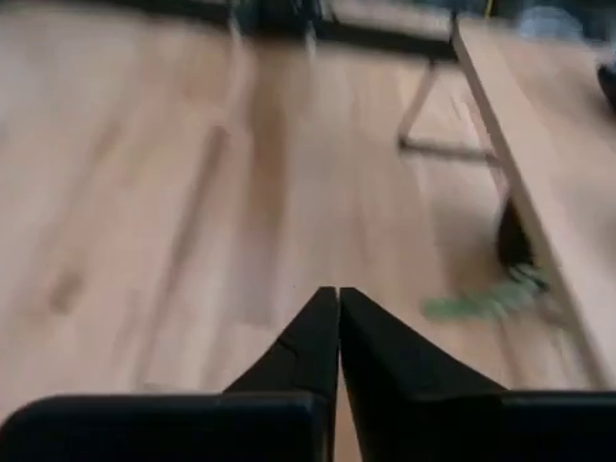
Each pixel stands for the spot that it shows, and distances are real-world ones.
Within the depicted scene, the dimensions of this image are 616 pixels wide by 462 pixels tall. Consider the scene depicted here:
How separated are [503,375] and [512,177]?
160mm

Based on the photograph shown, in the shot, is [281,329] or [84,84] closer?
[281,329]

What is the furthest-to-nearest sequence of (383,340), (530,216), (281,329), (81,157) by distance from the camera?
(81,157)
(281,329)
(530,216)
(383,340)

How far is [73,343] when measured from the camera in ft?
0.89

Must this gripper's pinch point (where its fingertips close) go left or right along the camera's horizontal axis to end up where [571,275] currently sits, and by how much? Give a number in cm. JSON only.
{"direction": "right", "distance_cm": 10.5}

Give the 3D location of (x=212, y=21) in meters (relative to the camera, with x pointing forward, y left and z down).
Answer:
(0.574, 0.133, -0.292)

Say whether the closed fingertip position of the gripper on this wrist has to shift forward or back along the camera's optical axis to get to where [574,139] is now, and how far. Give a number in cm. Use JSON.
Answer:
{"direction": "forward", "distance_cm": 14.1}

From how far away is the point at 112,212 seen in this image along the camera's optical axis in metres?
0.34

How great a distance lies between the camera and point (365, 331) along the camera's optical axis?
78 millimetres

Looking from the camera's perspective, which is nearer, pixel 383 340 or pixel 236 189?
pixel 383 340

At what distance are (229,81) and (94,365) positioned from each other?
35.5 centimetres

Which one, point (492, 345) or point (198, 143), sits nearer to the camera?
point (492, 345)

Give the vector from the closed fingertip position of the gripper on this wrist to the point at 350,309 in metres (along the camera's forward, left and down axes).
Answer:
(-0.020, 0.000, -0.002)

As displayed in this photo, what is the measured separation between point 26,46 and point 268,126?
31.0cm

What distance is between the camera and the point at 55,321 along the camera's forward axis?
0.28 m

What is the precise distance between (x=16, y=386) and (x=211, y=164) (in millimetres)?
235

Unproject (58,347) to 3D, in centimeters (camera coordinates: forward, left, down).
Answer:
(26.9, 16.4, 7.6)

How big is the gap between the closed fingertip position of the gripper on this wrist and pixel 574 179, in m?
0.18

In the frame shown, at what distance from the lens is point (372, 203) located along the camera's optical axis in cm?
39.9

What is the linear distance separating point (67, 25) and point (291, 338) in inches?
24.21

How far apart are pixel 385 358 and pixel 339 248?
291 mm

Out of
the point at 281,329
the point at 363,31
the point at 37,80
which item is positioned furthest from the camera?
the point at 363,31

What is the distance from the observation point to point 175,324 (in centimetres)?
29.2

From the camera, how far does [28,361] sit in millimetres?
260

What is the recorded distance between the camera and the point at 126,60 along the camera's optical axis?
1.617 feet

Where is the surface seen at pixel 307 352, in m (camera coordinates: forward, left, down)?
(0.069, 0.000, 0.020)

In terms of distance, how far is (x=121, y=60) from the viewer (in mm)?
491
